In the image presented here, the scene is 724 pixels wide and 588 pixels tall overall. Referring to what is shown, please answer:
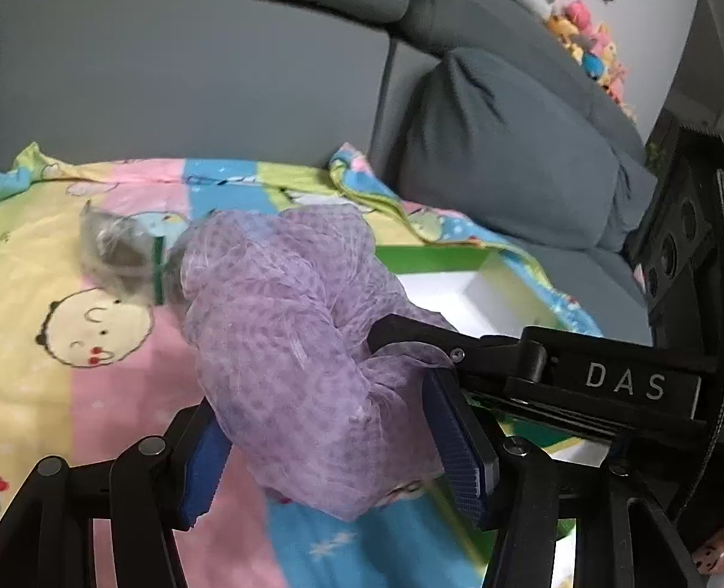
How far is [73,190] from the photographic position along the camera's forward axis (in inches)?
15.95

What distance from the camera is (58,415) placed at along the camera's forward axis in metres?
0.186

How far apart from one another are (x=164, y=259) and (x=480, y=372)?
268 millimetres

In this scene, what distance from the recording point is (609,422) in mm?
72

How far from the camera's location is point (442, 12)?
1.870ft

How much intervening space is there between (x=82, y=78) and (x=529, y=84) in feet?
2.731

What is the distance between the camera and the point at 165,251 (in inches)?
10.96

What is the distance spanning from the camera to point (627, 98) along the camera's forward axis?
3.888ft

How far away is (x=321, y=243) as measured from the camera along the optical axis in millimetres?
140

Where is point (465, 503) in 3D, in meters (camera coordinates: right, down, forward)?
(0.024, 0.048, 0.074)

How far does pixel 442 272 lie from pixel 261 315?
332 millimetres

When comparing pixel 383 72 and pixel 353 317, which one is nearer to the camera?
pixel 353 317

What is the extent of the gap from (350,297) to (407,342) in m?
0.030

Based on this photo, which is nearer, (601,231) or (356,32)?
(356,32)

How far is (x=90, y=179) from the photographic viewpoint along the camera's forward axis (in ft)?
1.437

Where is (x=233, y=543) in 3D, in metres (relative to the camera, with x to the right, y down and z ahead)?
(-0.072, 0.148, 0.174)

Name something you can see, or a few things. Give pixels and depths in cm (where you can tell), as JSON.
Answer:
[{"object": "cartoon-print blanket", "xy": [0, 323]}, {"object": "purple mesh bath pouf", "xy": [297, 341]}, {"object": "grey sofa", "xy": [188, 33], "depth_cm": 44.3}]

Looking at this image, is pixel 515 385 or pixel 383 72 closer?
pixel 515 385
